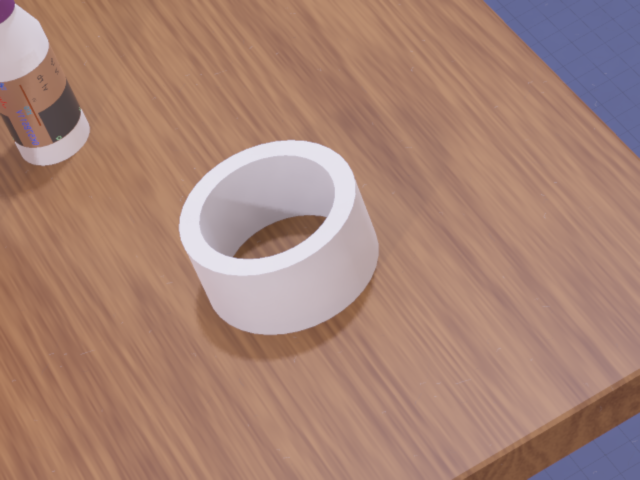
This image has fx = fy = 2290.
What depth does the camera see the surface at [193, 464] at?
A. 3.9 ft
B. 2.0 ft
A.

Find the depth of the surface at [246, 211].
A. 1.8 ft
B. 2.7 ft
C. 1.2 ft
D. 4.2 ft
D.

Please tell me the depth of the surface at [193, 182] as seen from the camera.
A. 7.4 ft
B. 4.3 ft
B.

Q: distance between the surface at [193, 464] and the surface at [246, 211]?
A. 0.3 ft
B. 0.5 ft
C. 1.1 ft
B.

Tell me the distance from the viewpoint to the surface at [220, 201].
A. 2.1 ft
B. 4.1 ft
B.

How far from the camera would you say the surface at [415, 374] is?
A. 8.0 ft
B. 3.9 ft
B.

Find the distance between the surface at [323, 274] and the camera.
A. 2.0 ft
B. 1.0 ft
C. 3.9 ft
C.

